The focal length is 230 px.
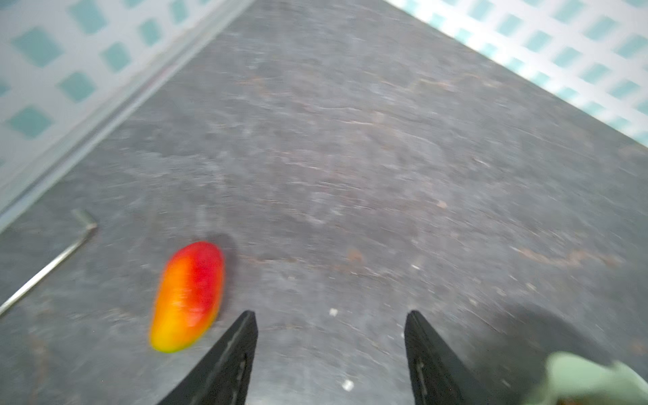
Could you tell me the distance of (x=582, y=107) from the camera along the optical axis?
18.51 inches

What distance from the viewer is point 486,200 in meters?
0.325

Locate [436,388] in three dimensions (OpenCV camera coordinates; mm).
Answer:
(33, 54, 68)

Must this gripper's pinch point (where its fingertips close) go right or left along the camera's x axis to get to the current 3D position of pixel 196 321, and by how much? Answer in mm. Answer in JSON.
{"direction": "left", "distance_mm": 103}

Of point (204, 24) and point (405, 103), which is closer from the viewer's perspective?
point (405, 103)

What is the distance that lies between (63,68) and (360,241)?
0.392m

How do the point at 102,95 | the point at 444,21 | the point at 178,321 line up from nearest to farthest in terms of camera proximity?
the point at 178,321 → the point at 102,95 → the point at 444,21

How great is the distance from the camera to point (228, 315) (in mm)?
218

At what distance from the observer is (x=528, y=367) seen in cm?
25.4

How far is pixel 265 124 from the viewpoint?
300 millimetres

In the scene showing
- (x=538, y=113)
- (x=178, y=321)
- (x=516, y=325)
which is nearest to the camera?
(x=178, y=321)

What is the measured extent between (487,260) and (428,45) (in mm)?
371

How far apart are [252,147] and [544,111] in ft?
1.734

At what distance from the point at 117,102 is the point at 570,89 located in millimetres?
791

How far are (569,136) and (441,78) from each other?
0.260 m

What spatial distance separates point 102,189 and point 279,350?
0.239m

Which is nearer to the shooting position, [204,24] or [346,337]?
[346,337]

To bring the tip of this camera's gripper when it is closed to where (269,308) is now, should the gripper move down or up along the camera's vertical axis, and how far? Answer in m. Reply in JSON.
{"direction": "down", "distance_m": 0.055}

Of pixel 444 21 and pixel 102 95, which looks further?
pixel 444 21

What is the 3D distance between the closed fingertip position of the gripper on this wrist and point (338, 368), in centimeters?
16.4

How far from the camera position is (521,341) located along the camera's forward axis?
0.862 feet

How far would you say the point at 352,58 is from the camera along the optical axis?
376 mm

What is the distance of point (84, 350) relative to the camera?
190mm

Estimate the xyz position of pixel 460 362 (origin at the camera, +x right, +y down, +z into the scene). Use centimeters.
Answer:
(4.0, 4.7, 6.8)

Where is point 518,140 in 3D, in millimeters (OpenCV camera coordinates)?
(324, -88, 383)

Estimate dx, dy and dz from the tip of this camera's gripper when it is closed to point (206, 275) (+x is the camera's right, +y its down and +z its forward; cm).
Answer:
(-10.2, 1.2, 9.8)

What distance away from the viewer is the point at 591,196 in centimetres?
36.8
